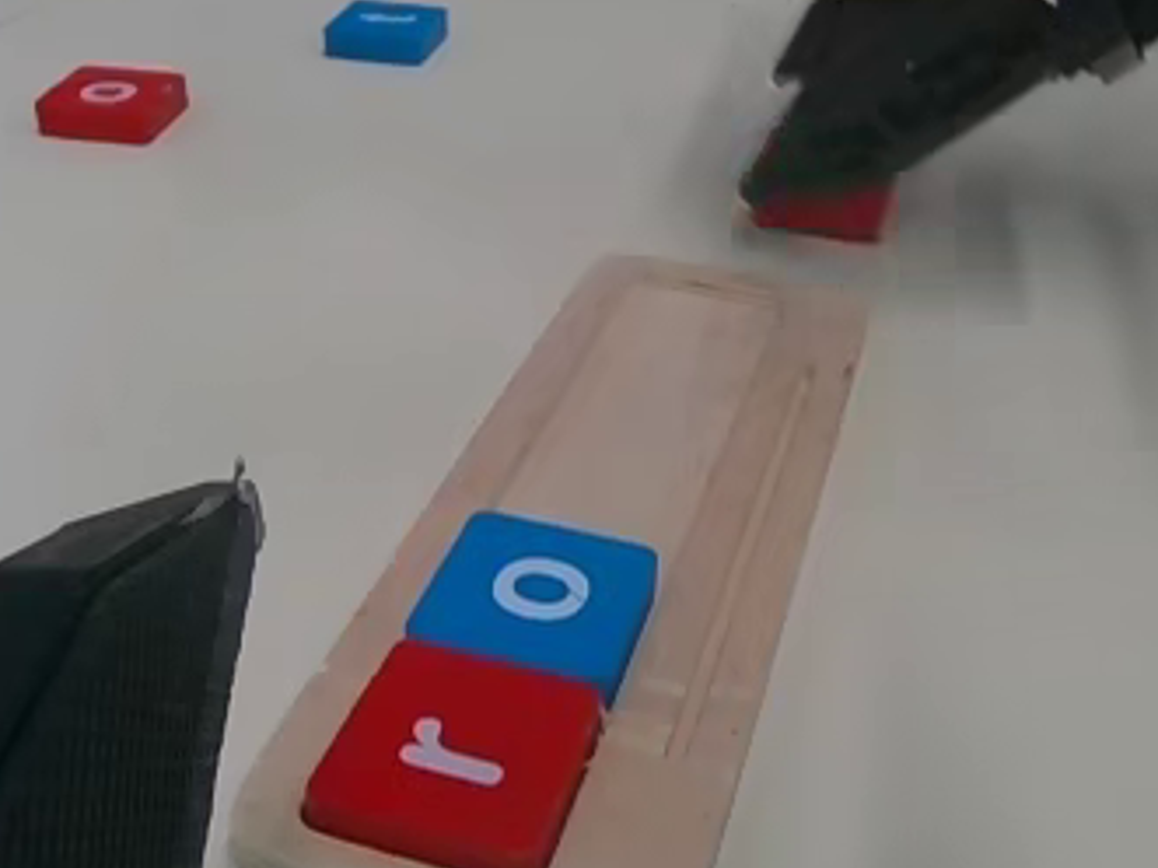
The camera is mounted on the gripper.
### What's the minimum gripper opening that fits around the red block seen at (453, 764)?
32 millimetres

